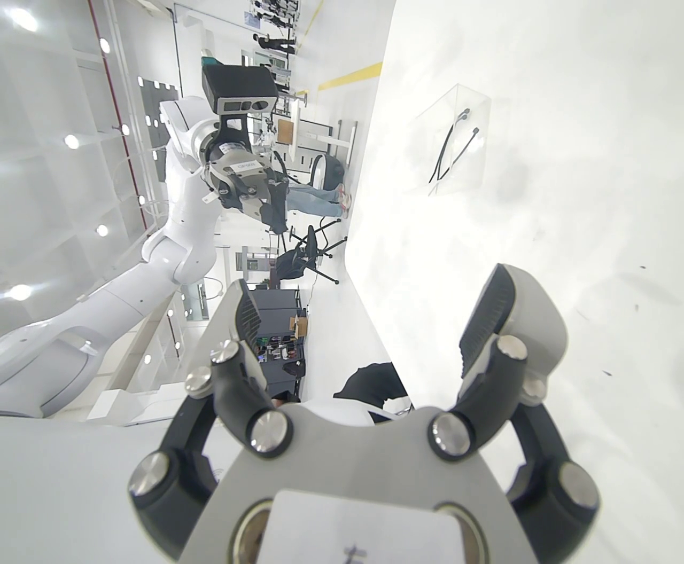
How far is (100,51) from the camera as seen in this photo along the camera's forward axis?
177.12 inches

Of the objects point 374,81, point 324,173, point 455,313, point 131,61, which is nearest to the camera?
point 455,313

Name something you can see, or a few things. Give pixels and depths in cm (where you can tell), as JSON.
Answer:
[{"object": "table", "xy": [535, 241], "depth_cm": 19.6}, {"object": "clear box", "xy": [476, 159]}]

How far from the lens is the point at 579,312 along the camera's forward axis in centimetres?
16.7

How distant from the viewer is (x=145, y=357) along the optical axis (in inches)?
190.51

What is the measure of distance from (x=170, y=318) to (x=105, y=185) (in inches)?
114.24

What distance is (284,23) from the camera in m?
5.221

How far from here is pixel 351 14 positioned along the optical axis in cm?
274.4

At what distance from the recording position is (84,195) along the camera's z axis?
14.109 ft

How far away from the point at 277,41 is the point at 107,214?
513.8 centimetres

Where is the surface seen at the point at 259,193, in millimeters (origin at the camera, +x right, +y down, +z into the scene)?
(-130, -89, 299)

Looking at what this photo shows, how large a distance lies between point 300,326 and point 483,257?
4667 millimetres

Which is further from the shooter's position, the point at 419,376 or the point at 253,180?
the point at 419,376

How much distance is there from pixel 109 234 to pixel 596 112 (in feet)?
23.243

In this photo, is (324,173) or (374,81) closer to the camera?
(374,81)

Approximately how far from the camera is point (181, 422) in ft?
0.227

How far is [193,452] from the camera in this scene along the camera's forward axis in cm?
6.6

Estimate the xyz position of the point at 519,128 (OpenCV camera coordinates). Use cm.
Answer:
(14.0, -12.1, 21.3)
